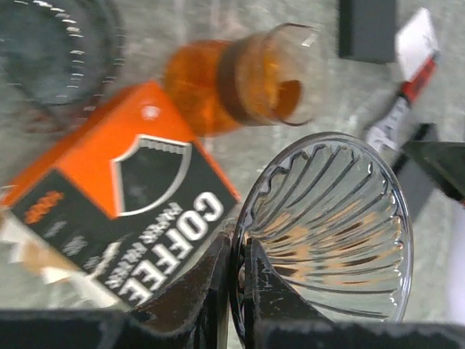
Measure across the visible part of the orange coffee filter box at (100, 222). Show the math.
Physical size: about 15.5 cm
Opposite edges: (39, 273), (198, 142)
Size in the image = sqrt((198 - 39)^2 + (273 - 142)^2) = 206 px
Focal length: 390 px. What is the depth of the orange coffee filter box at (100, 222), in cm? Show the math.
Depth = focal length * physical size / size in the image = 390 * 15.5 / 206 = 29.3 cm
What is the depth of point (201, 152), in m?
0.32
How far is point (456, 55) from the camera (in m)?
0.70
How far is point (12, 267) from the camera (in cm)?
29.2
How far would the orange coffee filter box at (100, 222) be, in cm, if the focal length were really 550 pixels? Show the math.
Depth = focal length * physical size / size in the image = 550 * 15.5 / 206 = 41.4 cm
